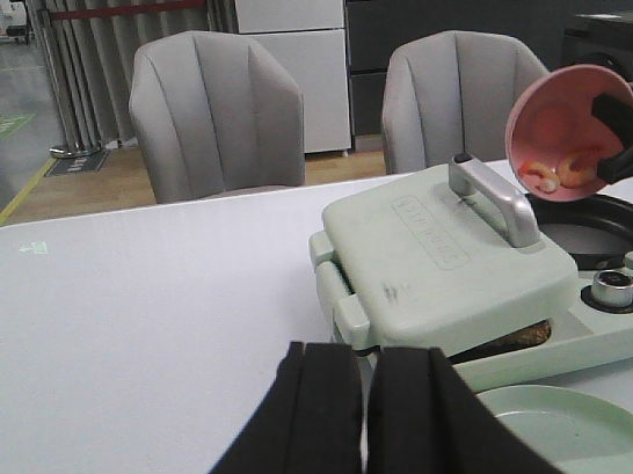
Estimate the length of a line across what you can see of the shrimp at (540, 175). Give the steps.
Actual size ~ 4.3 cm
Edges: (523, 164), (557, 187)
Size in the image = sqrt((557 - 523)**2 + (187 - 164)**2) = 41 px
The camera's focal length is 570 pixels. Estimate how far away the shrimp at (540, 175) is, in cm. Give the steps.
Depth = focal length * actual size / size in the image = 570 * 4.3 / 41 = 59.8 cm
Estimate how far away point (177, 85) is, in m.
1.636
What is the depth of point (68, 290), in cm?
67.9
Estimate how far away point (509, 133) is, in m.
0.582
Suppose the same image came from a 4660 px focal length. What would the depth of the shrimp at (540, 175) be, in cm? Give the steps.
Depth = focal length * actual size / size in the image = 4660 * 4.3 / 41 = 488.7 cm
